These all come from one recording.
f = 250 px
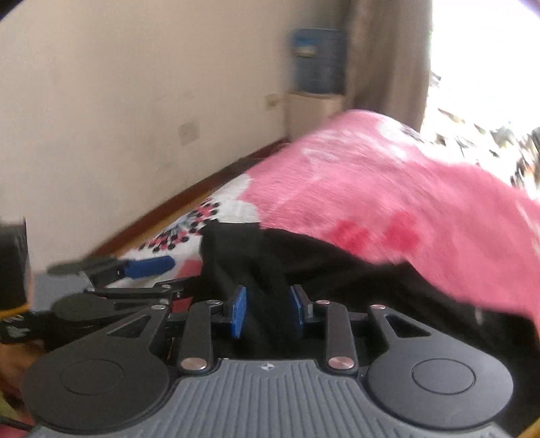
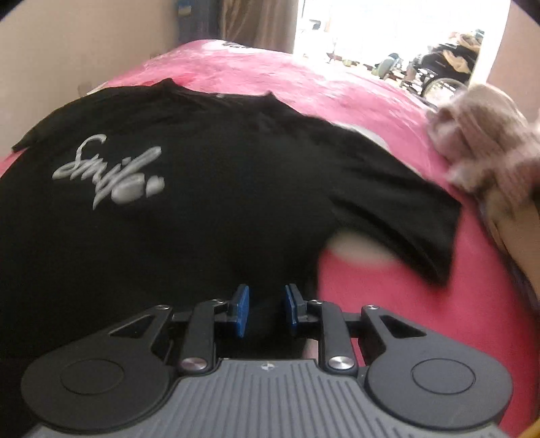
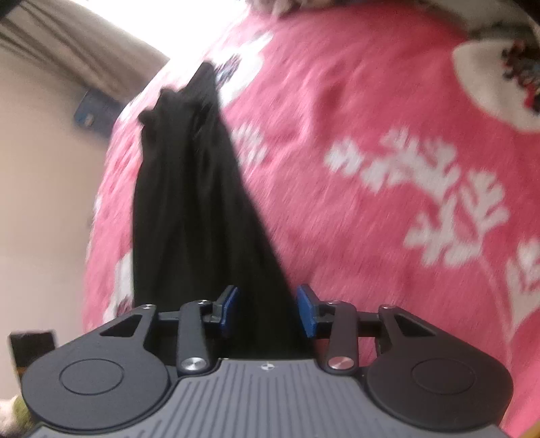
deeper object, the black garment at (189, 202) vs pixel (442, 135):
The black garment at (189, 202).
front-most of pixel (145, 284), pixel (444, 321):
Pixel (444, 321).
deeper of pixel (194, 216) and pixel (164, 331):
Pixel (194, 216).
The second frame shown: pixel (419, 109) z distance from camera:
17 in.
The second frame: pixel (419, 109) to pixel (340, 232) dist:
18 in.
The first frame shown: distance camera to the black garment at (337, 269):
9 in.
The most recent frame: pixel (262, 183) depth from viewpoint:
9 in.
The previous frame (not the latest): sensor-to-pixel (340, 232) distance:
8 in.
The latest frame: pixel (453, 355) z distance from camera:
2 in.
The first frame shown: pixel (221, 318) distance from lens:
3 in.
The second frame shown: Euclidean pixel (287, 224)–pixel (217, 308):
4 in.
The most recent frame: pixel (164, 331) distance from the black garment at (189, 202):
8 in.
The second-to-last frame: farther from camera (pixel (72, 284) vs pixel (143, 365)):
Pixel (72, 284).
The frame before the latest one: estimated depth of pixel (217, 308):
4 in.
